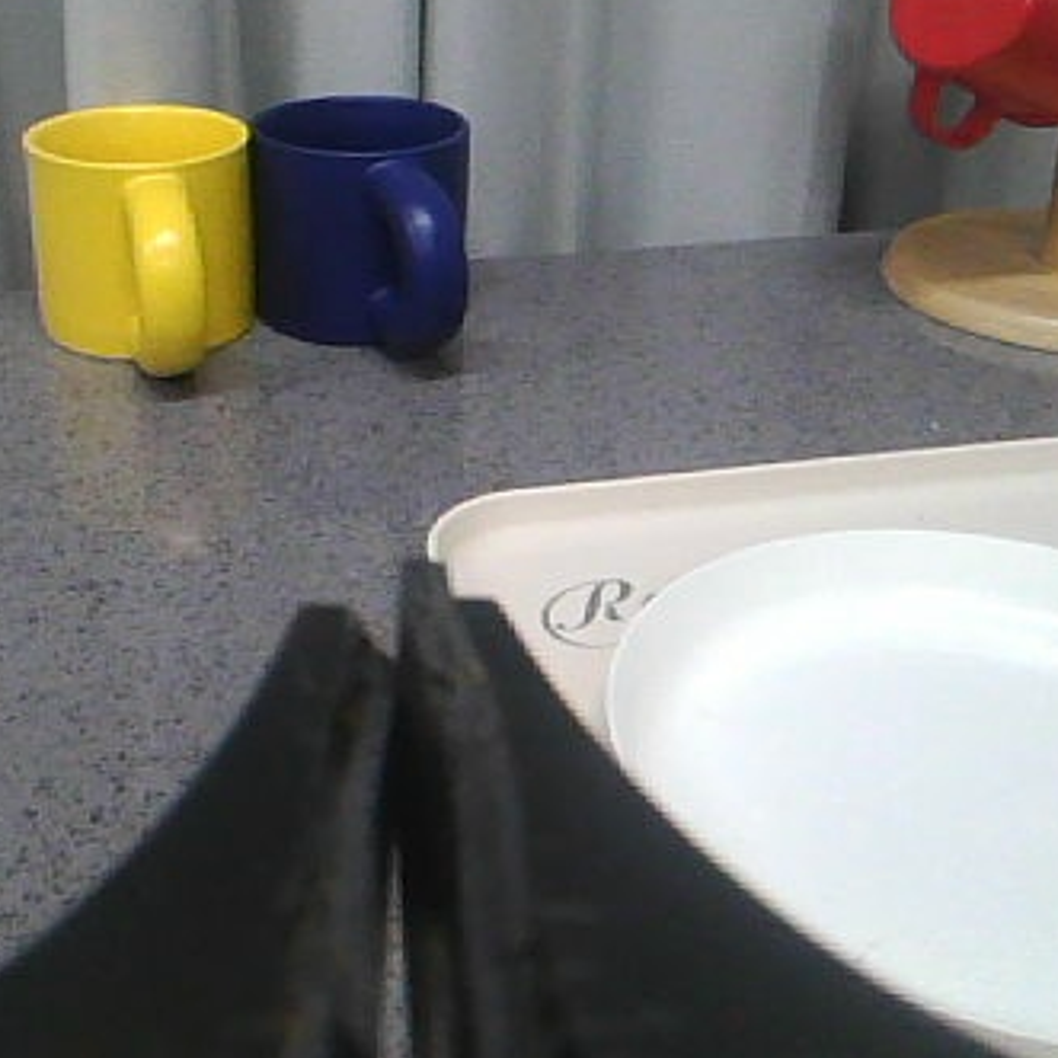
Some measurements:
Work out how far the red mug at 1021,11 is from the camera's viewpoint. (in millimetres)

553

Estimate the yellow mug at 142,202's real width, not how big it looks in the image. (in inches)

3

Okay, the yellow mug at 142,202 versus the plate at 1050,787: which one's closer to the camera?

plate

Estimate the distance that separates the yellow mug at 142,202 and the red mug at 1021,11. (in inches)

13

